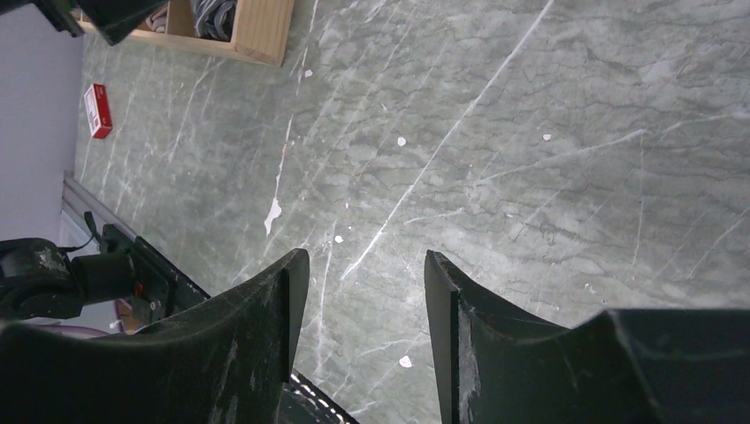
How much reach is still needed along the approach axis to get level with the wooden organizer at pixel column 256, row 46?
Approx. 0.223 metres.

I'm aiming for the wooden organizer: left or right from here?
From what I can see, left.

